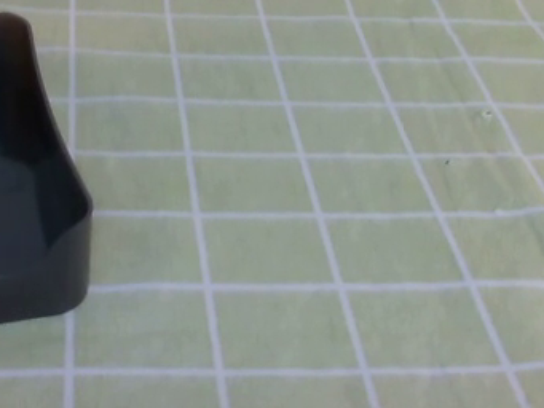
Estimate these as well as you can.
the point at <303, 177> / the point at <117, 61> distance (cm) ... 13.4
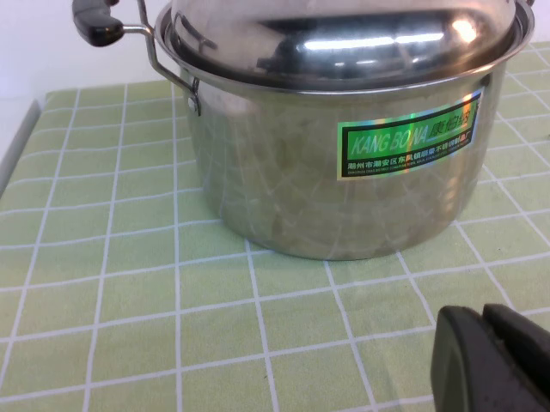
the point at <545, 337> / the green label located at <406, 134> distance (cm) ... 18.2
